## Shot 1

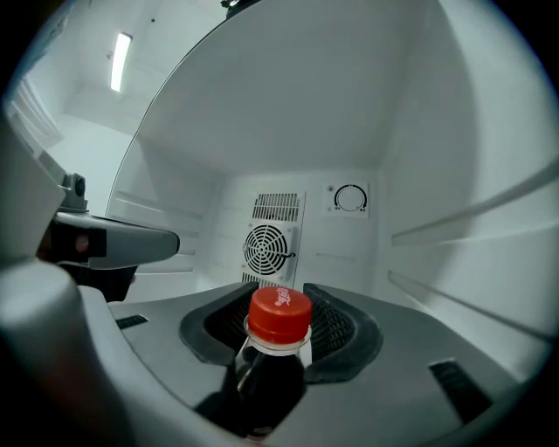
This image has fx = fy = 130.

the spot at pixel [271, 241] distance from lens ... 22.0 centimetres
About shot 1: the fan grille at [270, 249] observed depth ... 21.8 centimetres
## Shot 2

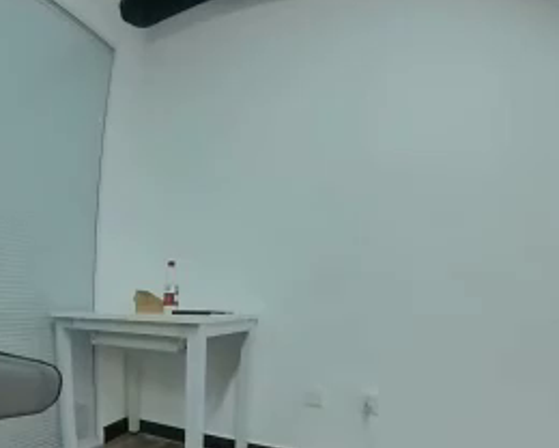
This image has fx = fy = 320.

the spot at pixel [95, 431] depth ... 128.6 centimetres
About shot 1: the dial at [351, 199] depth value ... 18.4 centimetres
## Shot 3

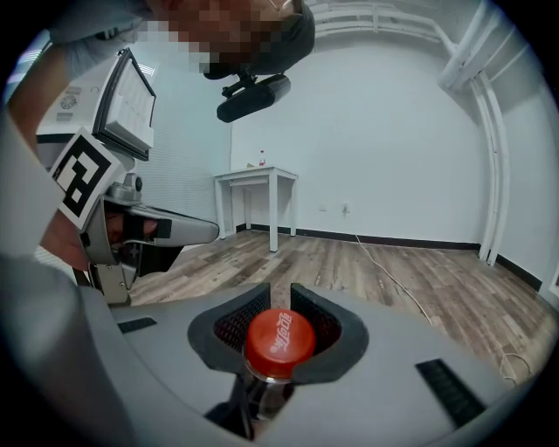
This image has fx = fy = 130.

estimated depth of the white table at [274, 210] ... 110.2 centimetres
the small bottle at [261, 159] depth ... 131.1 centimetres
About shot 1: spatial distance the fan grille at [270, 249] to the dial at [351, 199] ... 15.3 centimetres
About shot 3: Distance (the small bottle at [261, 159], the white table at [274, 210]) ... 61.3 centimetres
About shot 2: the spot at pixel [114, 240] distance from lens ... 166.9 centimetres
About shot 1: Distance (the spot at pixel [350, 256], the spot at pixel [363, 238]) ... 3.1 centimetres
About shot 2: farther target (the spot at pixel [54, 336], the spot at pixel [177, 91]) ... the spot at pixel [177, 91]
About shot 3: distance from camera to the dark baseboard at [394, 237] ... 115.6 centimetres
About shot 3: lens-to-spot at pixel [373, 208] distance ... 121.9 centimetres
